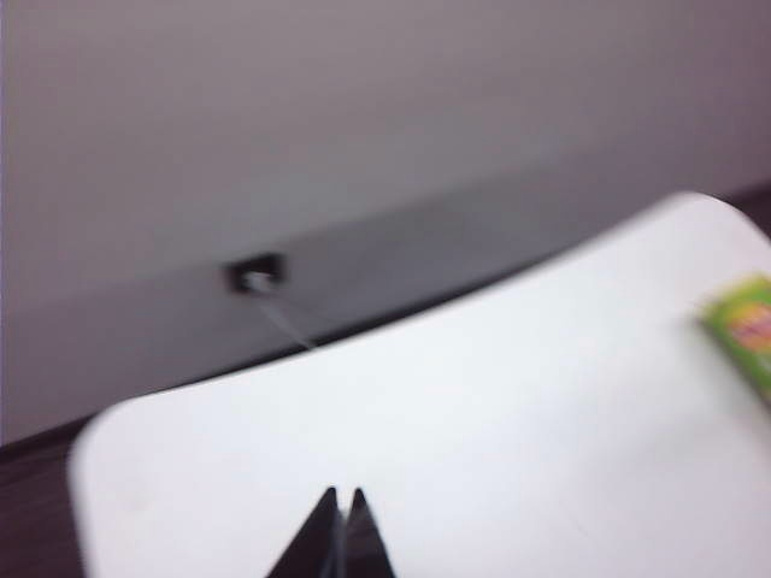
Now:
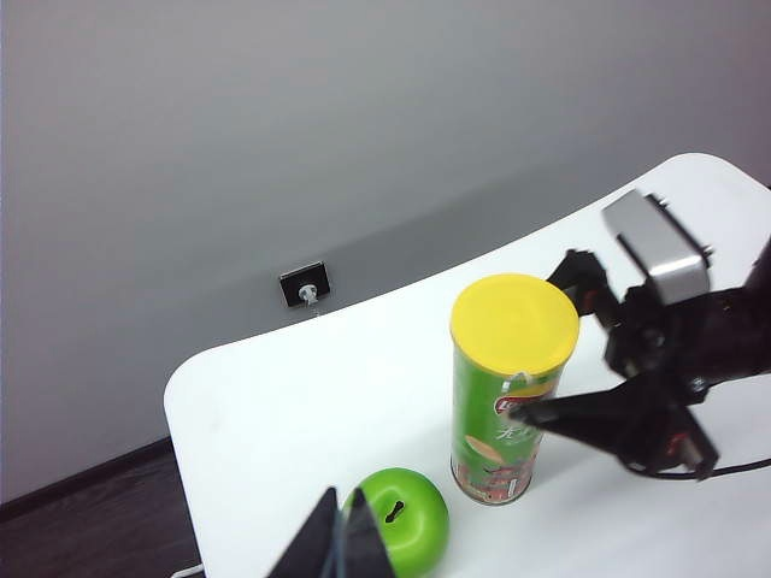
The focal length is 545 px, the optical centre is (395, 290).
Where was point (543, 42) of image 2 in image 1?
[557, 39]
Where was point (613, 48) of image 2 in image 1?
[628, 53]
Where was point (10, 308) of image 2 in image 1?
out of view
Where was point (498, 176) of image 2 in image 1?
[482, 175]
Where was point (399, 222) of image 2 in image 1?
[370, 215]
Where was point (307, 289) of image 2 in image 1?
[258, 278]
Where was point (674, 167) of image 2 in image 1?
[687, 219]
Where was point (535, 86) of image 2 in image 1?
[539, 85]
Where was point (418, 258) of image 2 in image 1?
[385, 251]
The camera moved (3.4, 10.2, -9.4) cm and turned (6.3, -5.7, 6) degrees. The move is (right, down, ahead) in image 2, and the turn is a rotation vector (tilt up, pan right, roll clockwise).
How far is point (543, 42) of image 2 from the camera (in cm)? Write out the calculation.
Same point in image 1: (557, 39)
Lens distortion: small
Corrected for the turn = (557, 39) rotated by (-6.3, 5.7, -6) degrees = (585, 84)
Shift in x = 585 - 543 = 42 px
Pixels from centre = 585 - 395 = 190 px
Depth = (focal length × move right - pixels from centre × move ahead) / shift = (545 × 3.4 - 190 × (-9.4)) / 42 = (1853 - (-1786)) / 42 = 3639 / 42 = 86.6 cm
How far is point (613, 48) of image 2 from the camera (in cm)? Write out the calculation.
Same point in image 1: (628, 53)
Lens distortion: small
Corrected for the turn = (628, 53) rotated by (-6.3, 5.7, -6) degrees = (659, 87)
Shift in x = 659 - 613 = 46 px
Pixels from centre = 659 - 395 = 264 px
Depth = (focal length × move right - pixels from centre × move ahead) / shift = (545 × 3.4 - 264 × (-9.4)) / 46 = (1853 - (-2481.6)) / 46 = 4334.6 / 46 = 94.2 cm
